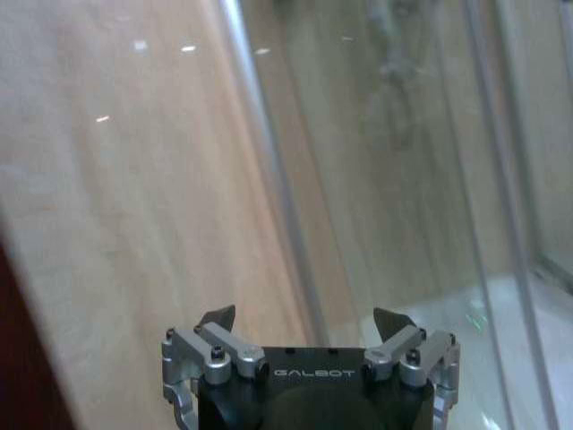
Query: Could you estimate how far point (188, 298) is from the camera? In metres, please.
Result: 0.315
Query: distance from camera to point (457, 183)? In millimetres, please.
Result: 559
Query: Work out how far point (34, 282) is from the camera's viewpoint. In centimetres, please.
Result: 19.0
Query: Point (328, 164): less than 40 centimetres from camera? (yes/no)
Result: No
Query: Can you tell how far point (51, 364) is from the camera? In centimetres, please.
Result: 19.0
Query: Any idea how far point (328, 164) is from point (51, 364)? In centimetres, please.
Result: 51.0
